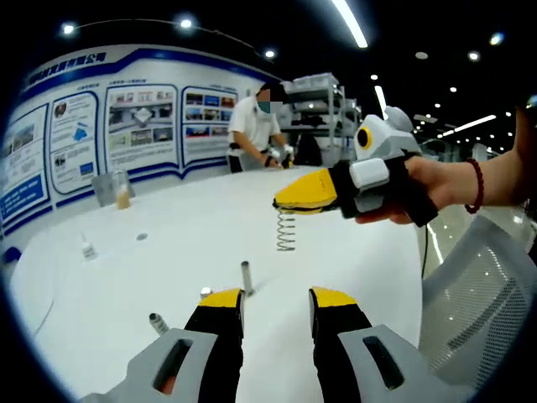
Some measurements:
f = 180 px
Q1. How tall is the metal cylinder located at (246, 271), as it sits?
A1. 5.7 cm

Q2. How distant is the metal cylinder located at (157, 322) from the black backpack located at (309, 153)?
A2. 252.4 cm

